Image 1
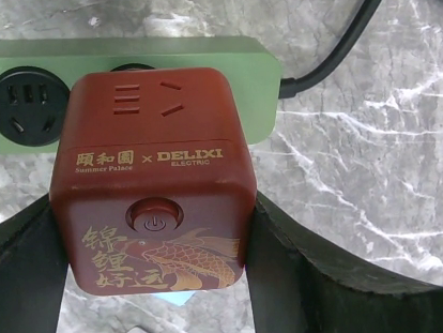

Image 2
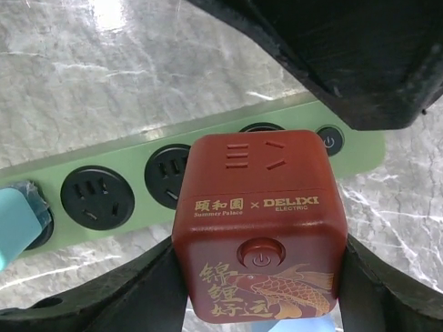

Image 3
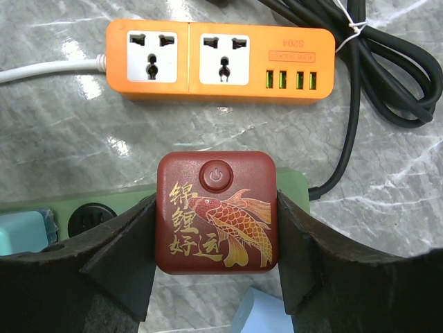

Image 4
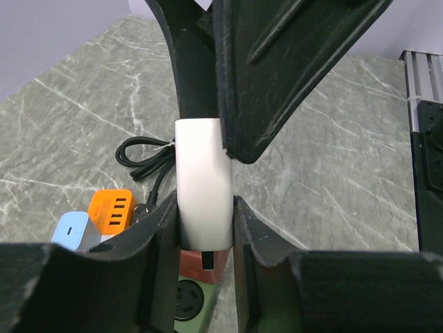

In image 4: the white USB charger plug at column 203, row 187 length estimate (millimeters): 58
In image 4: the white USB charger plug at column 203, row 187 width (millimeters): 24
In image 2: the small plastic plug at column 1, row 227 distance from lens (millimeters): 148
